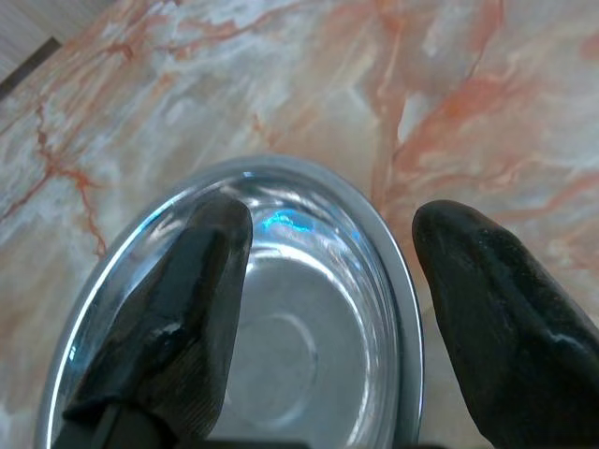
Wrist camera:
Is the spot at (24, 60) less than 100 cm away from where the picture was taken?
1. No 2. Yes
2.

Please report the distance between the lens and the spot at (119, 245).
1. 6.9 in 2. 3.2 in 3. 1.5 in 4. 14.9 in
1.

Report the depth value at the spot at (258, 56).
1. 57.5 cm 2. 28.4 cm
2.

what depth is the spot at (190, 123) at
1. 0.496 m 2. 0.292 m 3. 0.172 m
2.

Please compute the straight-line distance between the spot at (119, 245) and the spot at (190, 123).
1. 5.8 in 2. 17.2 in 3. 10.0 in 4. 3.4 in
1.

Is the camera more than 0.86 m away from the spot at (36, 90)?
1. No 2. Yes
1.

